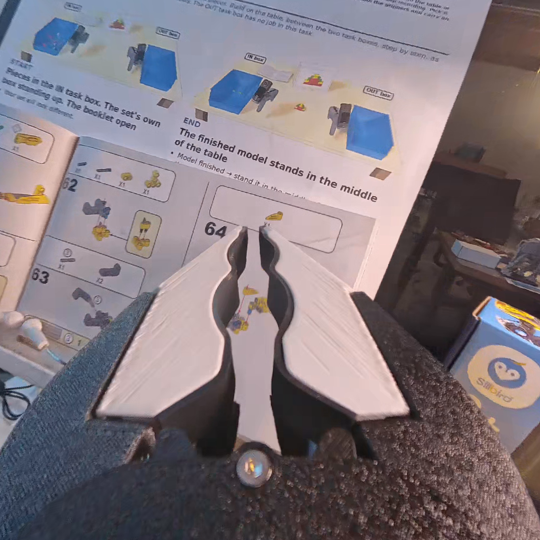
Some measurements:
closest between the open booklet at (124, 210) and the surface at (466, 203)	The open booklet at (124, 210)
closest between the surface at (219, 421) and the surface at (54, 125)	The surface at (219, 421)
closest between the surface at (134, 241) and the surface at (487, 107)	The surface at (134, 241)
